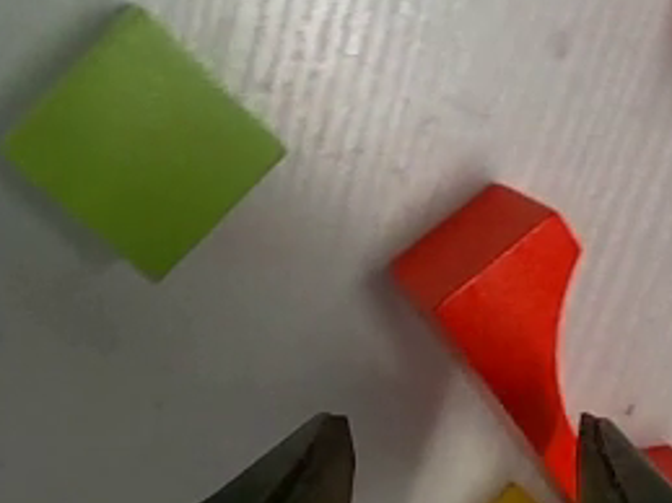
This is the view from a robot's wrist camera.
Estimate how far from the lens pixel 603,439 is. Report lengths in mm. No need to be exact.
128
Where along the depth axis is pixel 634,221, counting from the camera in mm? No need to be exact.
179
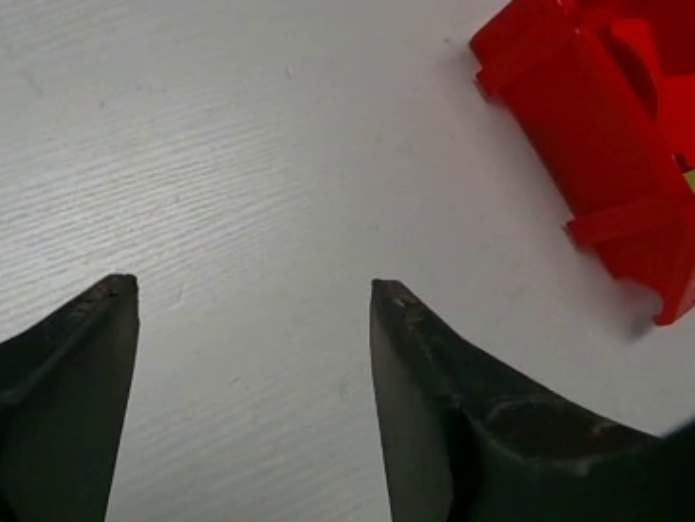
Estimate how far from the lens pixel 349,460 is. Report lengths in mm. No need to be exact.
338
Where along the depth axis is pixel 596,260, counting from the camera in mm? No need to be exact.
399
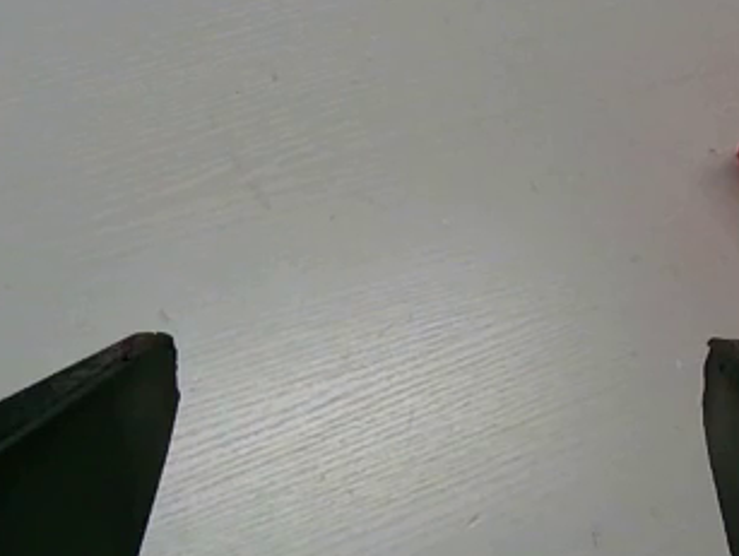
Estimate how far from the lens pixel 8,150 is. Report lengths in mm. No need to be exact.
408
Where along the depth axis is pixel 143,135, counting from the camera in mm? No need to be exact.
414
